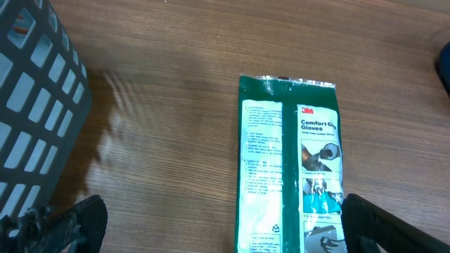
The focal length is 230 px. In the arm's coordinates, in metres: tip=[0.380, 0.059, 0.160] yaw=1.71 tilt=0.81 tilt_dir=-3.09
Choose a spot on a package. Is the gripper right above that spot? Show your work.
Package: at (290, 199)
Where the gripper would land: (209, 209)
Error right in the image ≈ 0.089 m
Error up in the image ≈ 0.012 m
Image right, in the arm's axes = (cos(yaw), sin(yaw)) = (cos(1.71), sin(1.71)) = (-0.139, 0.990)
Image up, in the arm's axes = (-sin(yaw), cos(yaw)) = (-0.990, -0.139)
Move = error right × image right + error up × image up = 0.089 × (-0.139, 0.990) + 0.012 × (-0.990, -0.139) = (-0.024, 0.086) m
Target = tip + move = (0.380, 0.059) + (-0.024, 0.086) = (0.356, 0.145) m
Length of the move = √((-0.024)² + 0.086²) = 0.089 m
Lined up (within 0.02 m)? 0.089 ≥ 0.02, so no
